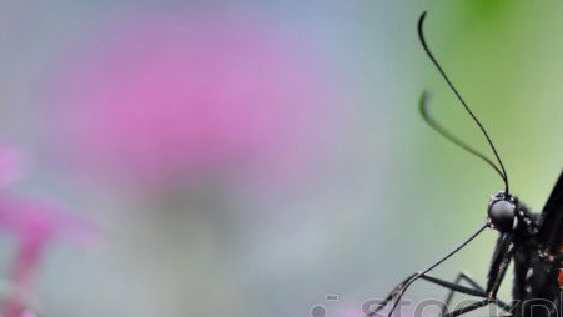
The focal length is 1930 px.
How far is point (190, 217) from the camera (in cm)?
42.4
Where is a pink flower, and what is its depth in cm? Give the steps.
Position in the image: (189, 101)
Endpoints: (56, 109), (318, 99)
Span in pixels = sqrt((318 - 56)**2 + (109 - 99)**2) = 262 px
Actual span ~ 5.7 cm
Distance from the camera = focal length * actual span / span in pixels = 1930 * 5.7 / 262 = 42.0 cm
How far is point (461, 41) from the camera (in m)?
0.47
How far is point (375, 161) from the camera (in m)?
0.53
